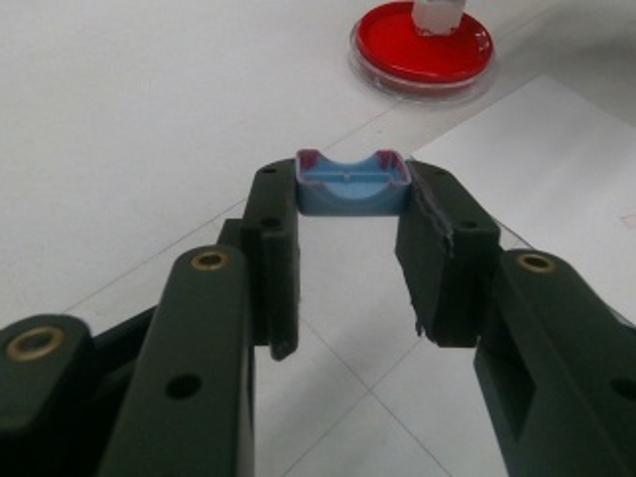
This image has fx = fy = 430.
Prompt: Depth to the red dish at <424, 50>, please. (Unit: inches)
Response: Depth: 9.1 in.

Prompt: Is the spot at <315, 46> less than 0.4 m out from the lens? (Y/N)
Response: Y

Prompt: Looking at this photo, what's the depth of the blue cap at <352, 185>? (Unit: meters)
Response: About 0.108 m.

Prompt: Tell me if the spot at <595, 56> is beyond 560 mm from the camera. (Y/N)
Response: N

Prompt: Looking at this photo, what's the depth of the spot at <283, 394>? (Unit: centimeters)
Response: Close to 13.8 cm.

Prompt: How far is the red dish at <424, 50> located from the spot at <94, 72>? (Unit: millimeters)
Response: Somewhere around 177 mm.

